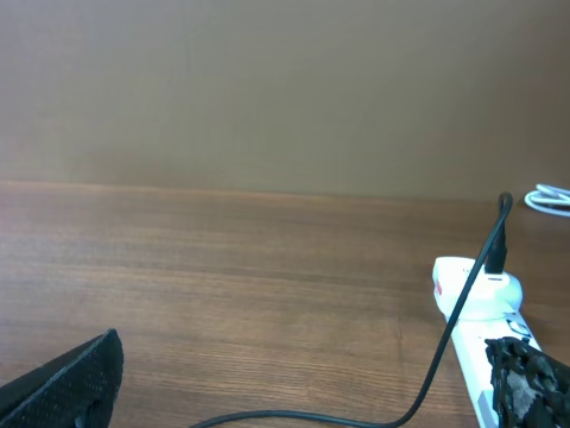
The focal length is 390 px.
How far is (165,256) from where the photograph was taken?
47.2 cm

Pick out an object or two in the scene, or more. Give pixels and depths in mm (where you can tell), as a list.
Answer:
- socket (492, 327): 312 mm
- cable (444, 339)

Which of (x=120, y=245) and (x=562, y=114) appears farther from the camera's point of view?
(x=562, y=114)

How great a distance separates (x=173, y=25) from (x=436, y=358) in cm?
53.5

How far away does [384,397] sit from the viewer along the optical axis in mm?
288

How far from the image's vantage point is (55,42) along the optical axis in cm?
58.4

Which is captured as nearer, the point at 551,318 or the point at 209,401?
the point at 209,401

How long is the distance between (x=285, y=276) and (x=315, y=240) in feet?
0.279

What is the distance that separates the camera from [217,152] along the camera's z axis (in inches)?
24.75

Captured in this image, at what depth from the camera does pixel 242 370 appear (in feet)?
1.034

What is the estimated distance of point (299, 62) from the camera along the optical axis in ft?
1.806

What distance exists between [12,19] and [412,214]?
649 millimetres

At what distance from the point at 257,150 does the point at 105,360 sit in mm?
545

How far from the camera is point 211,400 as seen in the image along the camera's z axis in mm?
291

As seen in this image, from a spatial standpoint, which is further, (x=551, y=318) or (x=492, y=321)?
(x=551, y=318)

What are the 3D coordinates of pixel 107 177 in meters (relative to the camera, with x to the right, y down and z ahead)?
(-0.302, -0.062, 0.675)

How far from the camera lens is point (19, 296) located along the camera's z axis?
406 millimetres

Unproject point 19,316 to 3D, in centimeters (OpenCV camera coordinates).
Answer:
(-25.1, 9.7, 37.8)
